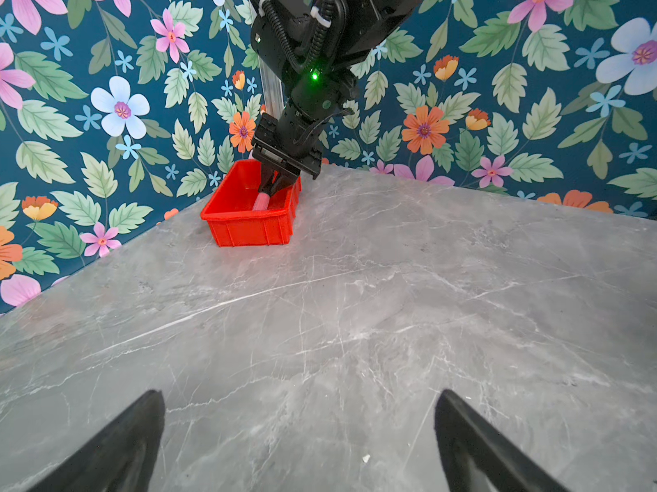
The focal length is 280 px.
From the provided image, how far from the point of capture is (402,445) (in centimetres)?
22.0

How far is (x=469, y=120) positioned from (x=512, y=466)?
0.555 metres

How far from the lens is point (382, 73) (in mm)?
550

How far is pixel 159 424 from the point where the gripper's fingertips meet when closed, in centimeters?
4.7

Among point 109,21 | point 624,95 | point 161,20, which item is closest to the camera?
point 109,21

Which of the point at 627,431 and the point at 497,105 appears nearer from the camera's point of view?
the point at 627,431

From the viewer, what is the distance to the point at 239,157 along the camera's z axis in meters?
0.659

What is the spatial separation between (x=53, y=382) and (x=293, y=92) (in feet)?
1.301

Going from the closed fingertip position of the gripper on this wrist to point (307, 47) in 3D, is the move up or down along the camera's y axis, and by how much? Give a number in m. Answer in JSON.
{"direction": "up", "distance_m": 0.232}

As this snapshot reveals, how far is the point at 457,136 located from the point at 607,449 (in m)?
0.460

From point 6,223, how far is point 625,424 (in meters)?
0.716

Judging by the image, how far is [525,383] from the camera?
0.835 feet

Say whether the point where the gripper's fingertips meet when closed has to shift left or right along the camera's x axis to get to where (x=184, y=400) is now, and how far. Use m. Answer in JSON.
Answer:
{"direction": "left", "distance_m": 0.127}

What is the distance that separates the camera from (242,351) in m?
0.287

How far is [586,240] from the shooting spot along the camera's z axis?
396 mm

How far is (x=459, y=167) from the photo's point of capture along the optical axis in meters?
0.564

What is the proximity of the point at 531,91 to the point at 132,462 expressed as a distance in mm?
605

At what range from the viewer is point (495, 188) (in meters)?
0.552

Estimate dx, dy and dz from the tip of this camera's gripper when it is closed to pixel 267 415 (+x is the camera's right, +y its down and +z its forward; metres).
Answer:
(-0.045, 0.088, 0.144)

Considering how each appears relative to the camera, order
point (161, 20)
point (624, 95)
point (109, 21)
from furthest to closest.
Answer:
point (161, 20), point (624, 95), point (109, 21)

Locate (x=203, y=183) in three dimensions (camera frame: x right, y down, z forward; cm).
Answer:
(-28.6, -13.3, 59.9)

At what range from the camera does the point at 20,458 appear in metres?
0.212

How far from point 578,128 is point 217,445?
615mm

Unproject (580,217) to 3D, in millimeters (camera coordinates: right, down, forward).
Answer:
(358, -38, 432)

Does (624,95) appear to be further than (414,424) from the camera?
Yes

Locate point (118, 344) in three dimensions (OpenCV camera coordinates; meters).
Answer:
(-0.246, 0.108, 0.299)

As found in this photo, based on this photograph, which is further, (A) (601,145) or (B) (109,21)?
(A) (601,145)
